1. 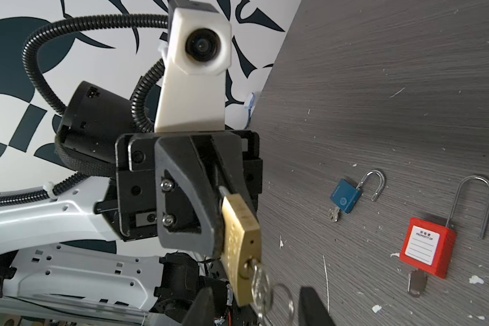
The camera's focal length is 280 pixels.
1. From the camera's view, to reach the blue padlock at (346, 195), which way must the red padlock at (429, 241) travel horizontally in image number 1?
left
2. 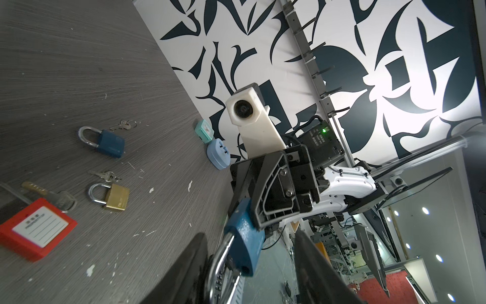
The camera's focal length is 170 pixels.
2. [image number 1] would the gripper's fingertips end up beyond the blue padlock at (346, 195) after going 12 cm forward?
nope
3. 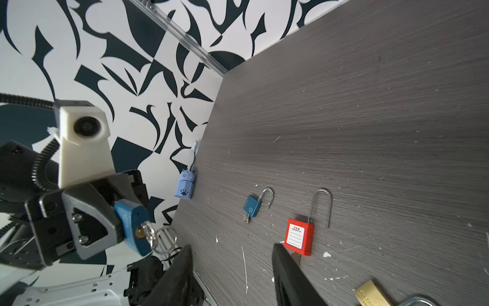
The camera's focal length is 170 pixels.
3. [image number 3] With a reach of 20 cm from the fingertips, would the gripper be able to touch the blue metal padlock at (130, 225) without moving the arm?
yep
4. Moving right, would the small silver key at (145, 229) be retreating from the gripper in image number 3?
nope
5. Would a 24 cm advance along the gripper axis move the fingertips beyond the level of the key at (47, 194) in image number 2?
yep
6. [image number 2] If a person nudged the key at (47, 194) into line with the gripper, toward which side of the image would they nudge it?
right
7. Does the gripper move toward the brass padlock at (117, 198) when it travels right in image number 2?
nope
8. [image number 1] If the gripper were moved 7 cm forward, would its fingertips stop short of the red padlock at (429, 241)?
yep
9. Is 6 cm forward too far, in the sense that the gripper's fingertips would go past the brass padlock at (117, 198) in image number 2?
nope
